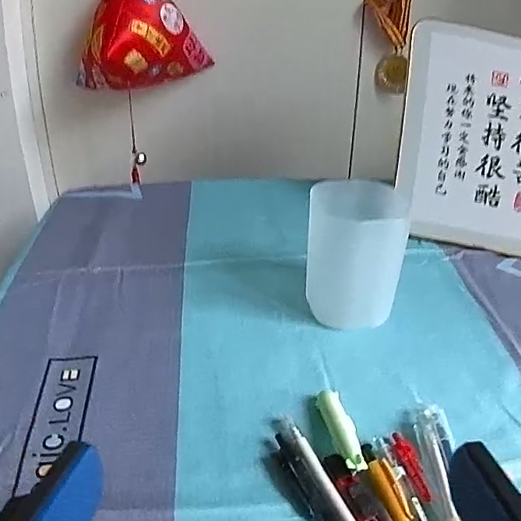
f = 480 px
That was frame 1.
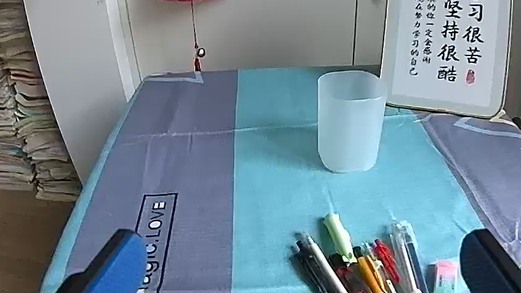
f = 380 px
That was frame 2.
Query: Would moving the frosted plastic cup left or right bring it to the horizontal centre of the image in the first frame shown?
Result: left
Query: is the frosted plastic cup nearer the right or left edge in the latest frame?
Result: right
